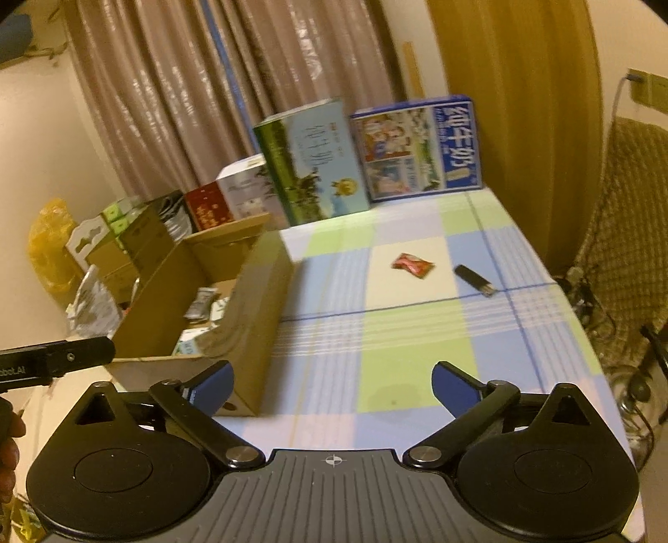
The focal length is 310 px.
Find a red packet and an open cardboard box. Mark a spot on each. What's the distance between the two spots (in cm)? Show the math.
Red packet: pixel (412, 266), depth ≈ 51.3 cm
Open cardboard box: pixel (259, 318), depth ≈ 43.9 cm
Gap in the image plane ≈ 25.2 cm
Depth gap = 51.3 - 43.9 = 7.4 cm
Straight-line distance = sqrt(gap in the image plane^2 + depth gap^2) = sqrt(25.2^2 + 7.4^2) = 26.3 cm
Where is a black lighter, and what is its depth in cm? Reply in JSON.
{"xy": [475, 279], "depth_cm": 45.0}
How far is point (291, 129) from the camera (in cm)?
60.9
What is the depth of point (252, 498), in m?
0.044
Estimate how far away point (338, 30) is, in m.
1.134
